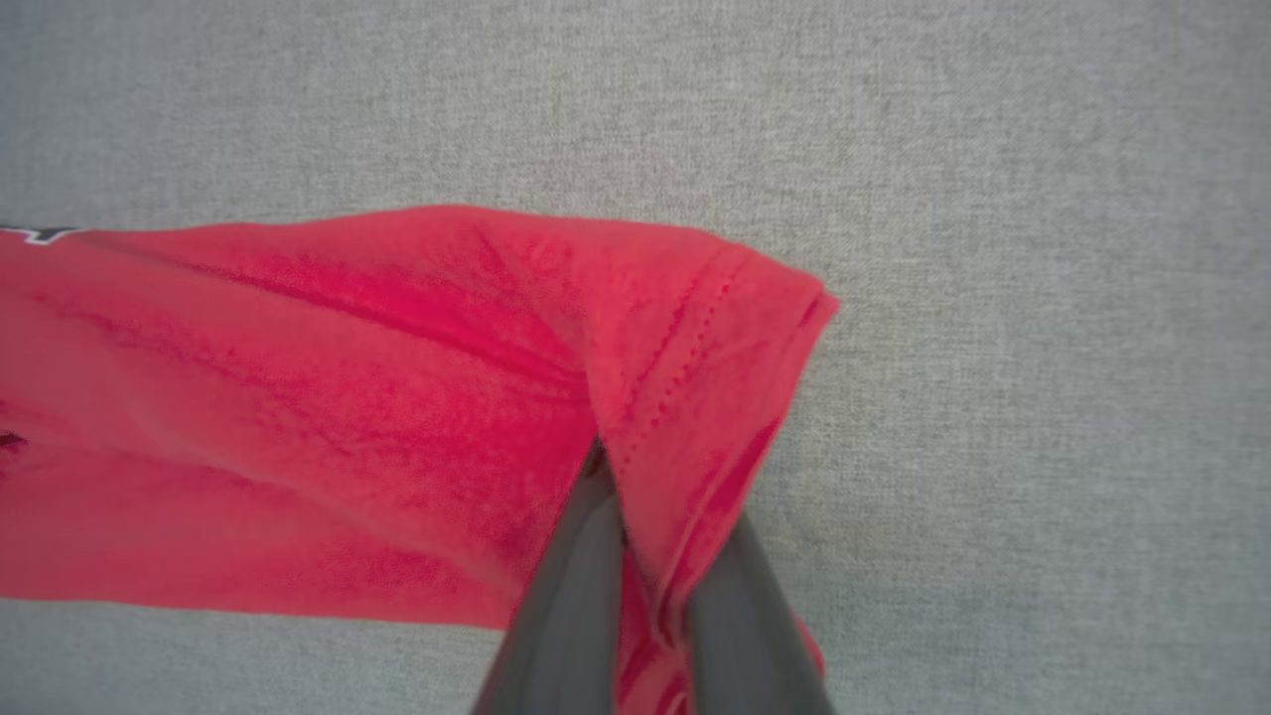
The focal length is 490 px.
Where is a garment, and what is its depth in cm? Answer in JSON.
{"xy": [311, 398], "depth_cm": 14.3}
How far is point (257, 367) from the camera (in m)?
0.145
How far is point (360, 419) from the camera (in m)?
0.141
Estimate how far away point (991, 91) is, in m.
0.120
